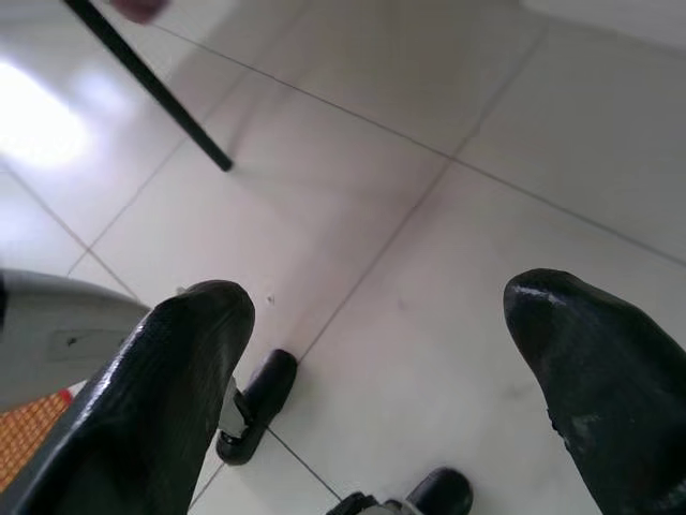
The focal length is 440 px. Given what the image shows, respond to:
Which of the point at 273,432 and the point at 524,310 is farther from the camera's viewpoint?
the point at 273,432

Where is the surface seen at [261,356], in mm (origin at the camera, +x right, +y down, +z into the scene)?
(-142, 181, 754)

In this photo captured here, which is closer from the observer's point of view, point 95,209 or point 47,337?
point 47,337

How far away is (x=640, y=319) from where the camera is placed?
0.227 ft

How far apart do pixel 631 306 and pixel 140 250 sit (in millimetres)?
964

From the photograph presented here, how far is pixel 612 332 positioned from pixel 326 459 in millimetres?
662

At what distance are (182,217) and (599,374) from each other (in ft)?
3.068

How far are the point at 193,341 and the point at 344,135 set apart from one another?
0.868 m

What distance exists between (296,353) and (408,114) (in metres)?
0.519

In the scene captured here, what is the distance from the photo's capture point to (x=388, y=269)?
77.9cm

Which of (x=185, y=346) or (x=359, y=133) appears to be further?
(x=359, y=133)

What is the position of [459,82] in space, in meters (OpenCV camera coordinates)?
(0.237, -0.347, 0.889)

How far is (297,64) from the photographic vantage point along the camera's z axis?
1006mm

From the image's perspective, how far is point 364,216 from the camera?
0.832 m

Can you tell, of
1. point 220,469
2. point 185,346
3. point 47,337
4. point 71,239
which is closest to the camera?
point 185,346

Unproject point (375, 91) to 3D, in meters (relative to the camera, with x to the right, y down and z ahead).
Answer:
(0.068, -0.337, 0.918)

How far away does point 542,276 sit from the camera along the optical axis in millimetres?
91

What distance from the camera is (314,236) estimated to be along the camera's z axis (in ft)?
2.752

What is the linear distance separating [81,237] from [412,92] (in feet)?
2.585

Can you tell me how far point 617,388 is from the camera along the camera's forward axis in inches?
2.65

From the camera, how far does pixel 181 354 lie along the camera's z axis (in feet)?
0.220

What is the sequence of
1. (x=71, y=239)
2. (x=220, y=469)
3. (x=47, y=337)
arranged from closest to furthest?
1. (x=47, y=337)
2. (x=220, y=469)
3. (x=71, y=239)

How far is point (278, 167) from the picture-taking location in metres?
0.909
